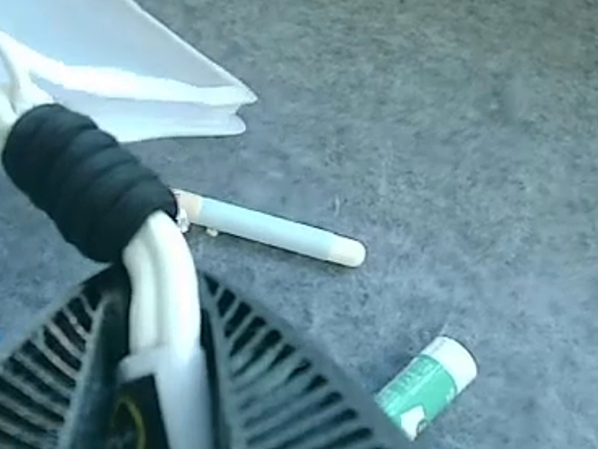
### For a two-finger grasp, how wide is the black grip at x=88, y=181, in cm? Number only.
1.7

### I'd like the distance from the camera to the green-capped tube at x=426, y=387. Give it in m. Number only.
0.266

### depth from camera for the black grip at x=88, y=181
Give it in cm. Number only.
12.2

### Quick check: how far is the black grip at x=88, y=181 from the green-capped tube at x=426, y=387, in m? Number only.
0.193

